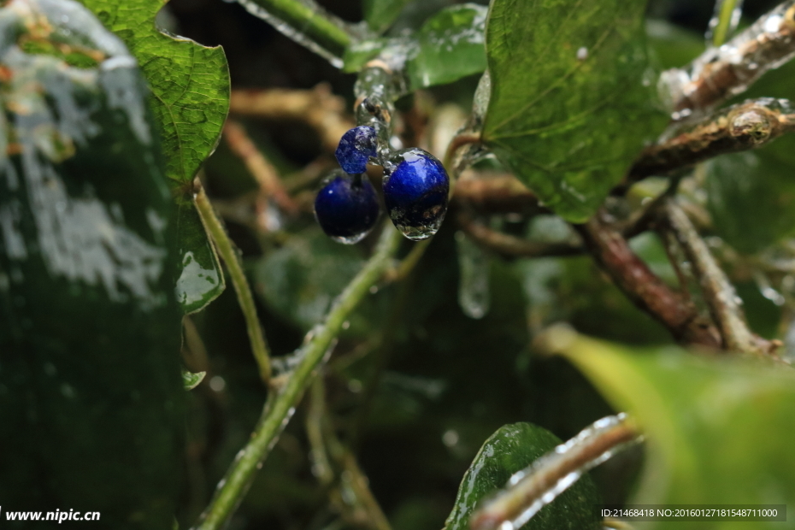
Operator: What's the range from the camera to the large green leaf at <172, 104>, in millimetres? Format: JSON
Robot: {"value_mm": 103}
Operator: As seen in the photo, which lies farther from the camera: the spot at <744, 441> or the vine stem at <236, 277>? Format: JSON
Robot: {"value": "vine stem at <236, 277>"}
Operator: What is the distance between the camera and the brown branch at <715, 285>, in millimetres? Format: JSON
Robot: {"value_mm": 122}
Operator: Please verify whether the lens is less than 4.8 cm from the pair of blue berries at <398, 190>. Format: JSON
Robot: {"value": false}
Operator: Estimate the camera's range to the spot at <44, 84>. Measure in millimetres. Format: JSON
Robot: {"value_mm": 84}
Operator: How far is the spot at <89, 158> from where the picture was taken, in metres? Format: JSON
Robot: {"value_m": 0.084}
